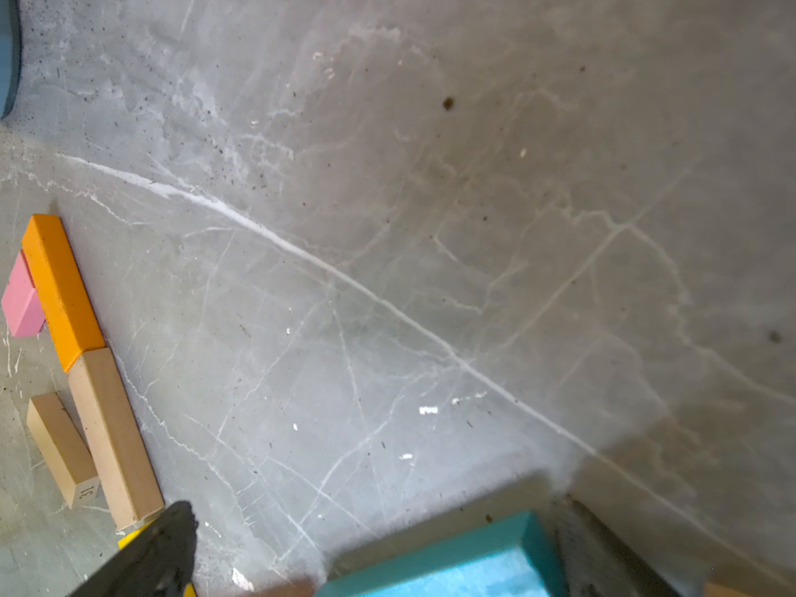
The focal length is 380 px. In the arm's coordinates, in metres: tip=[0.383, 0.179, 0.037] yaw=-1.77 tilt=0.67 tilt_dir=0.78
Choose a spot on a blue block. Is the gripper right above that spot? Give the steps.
Blue block: pixel (478, 588)
Going straight down, the gripper lands at: (425, 467)
Error right in the image ≈ 0.022 m
Error up in the image ≈ -0.018 m
Image right, in the arm's axes = (cos(yaw), sin(yaw)) = (cos(-1.77), sin(-1.77)) = (-0.198, -0.980)
Image up, in the arm's axes = (-sin(yaw), cos(yaw)) = (0.980, -0.198)
Move = error right * image right + error up * image up = 0.022 * (-0.198, -0.980) + (-0.018) * (0.980, -0.198) = (-0.022, -0.018) m
Goal = tip + move = (0.383, 0.179) + (-0.022, -0.018) = (0.361, 0.161) m
Length of the move = sqrt((-0.022)^2 + (-0.018)^2) = 0.028 m
Lined up (within 0.02 m)? 0.028 >= 0.02, so no
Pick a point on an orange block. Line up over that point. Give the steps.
Orange block: pixel (53, 267)
Going straight down, the gripper lands at: (425, 467)
Error right in the image ≈ -0.232 m
Error up in the image ≈ 0.055 m
Image right, in the arm's axes = (cos(yaw), sin(yaw)) = (cos(-1.77), sin(-1.77)) = (-0.198, -0.980)
Image up, in the arm's axes = (-sin(yaw), cos(yaw)) = (0.980, -0.198)
Move = error right * image right + error up * image up = -0.232 * (-0.198, -0.980) + 0.055 * (0.980, -0.198) = (0.100, 0.216) m
Goal = tip + move = (0.383, 0.179) + (0.100, 0.216) = (0.483, 0.395) m
Length of the move = sqrt(0.100^2 + 0.216^2) = 0.238 m
Already lined up (within 0.02 m)? 0.238 >= 0.02, so no
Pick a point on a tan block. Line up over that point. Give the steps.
Tan block: pixel (133, 495)
Going straight down, the gripper lands at: (425, 467)
Error right in the image ≈ -0.157 m
Error up in the image ≈ -0.054 m
Image right, in the arm's axes = (cos(yaw), sin(yaw)) = (cos(-1.77), sin(-1.77)) = (-0.198, -0.980)
Image up, in the arm's axes = (-sin(yaw), cos(yaw)) = (0.980, -0.198)
Move = error right * image right + error up * image up = -0.157 * (-0.198, -0.980) + (-0.054) * (0.980, -0.198) = (-0.022, 0.165) m
Goal = tip + move = (0.383, 0.179) + (-0.022, 0.165) = (0.361, 0.344) m
Length of the move = sqrt((-0.022)^2 + 0.165^2) = 0.166 m
Already lined up (within 0.02 m)? 0.166 >= 0.02, so no
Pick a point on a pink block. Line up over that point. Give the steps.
Pink block: pixel (23, 310)
Going straight down, the gripper lands at: (425, 467)
Error right in the image ≈ -0.285 m
Error up in the image ≈ 0.027 m
Image right, in the arm's axes = (cos(yaw), sin(yaw)) = (cos(-1.77), sin(-1.77)) = (-0.198, -0.980)
Image up, in the arm's axes = (-sin(yaw), cos(yaw)) = (0.980, -0.198)
Move = error right * image right + error up * image up = -0.285 * (-0.198, -0.980) + 0.027 * (0.980, -0.198) = (0.083, 0.274) m
Goal = tip + move = (0.383, 0.179) + (0.083, 0.274) = (0.466, 0.453) m
Length of the move = sqrt(0.083^2 + 0.274^2) = 0.286 m
Already lined up (within 0.02 m)? 0.286 >= 0.02, so no
